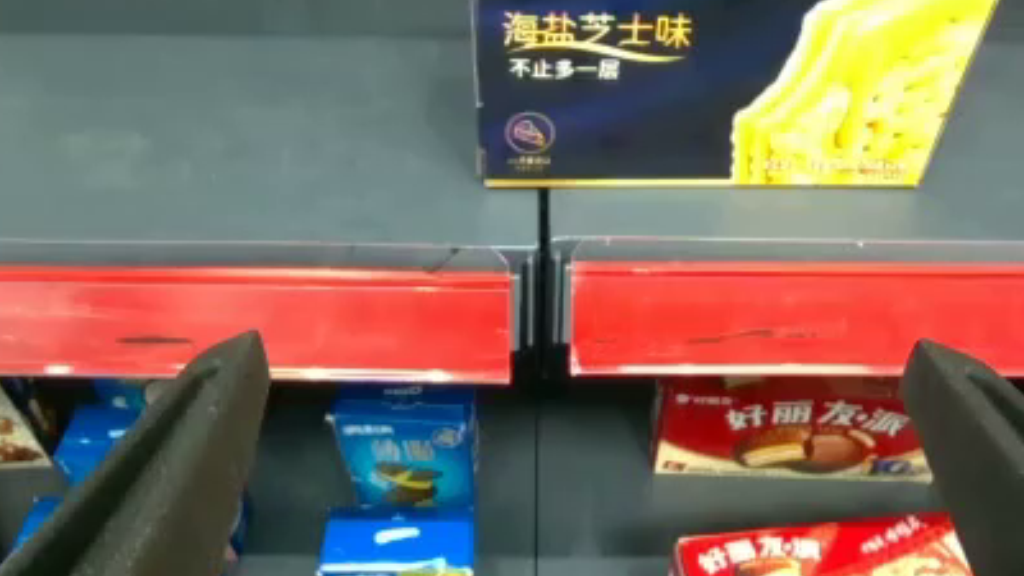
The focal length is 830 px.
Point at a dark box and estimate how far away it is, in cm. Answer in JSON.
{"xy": [743, 57], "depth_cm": 25.0}
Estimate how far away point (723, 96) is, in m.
0.260
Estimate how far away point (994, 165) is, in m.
0.295
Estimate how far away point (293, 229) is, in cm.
27.8
